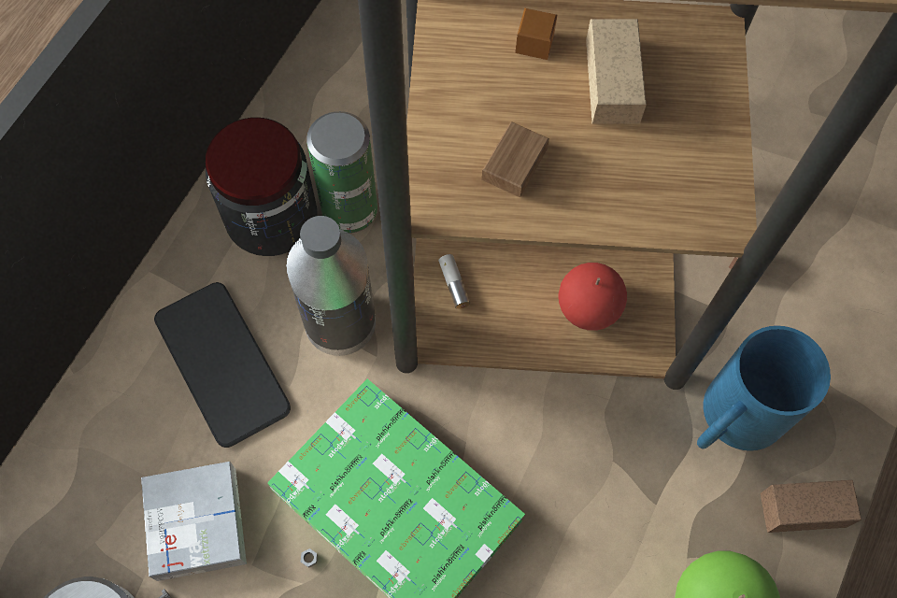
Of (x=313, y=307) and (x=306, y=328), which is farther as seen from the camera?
(x=306, y=328)

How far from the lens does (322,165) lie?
0.88 meters

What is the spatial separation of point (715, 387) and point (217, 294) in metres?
0.45

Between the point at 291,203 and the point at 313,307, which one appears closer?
the point at 313,307

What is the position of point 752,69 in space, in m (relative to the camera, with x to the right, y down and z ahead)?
(0.310, -0.234, 1.069)

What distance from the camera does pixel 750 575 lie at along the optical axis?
0.81 m

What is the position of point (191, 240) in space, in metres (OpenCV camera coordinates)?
(-0.242, -0.055, 0.987)

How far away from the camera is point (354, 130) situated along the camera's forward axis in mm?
880

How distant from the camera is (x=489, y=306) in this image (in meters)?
0.96

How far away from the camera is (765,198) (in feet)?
3.32

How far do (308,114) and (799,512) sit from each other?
1.924 ft

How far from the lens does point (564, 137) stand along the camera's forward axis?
28.73 inches

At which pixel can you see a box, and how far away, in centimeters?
[615,71], 72.1 centimeters

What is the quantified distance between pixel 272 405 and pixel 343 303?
0.454 ft

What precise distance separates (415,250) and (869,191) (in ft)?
1.46

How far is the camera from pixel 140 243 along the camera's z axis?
111.6 centimetres

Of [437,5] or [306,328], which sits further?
[306,328]

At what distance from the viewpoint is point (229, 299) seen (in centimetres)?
95.5
